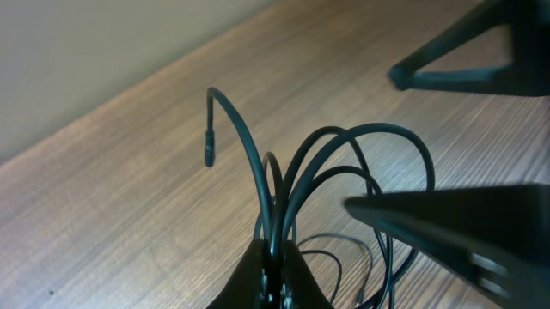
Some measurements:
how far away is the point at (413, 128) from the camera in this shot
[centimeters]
Relative to the camera, the point at (413, 128) sits at a depth of 53.2 cm.
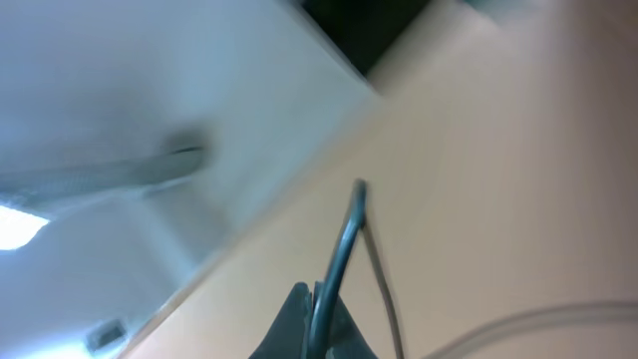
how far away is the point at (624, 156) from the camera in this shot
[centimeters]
Relative to the camera, the point at (624, 156) sits at a depth of 39.1 cm.
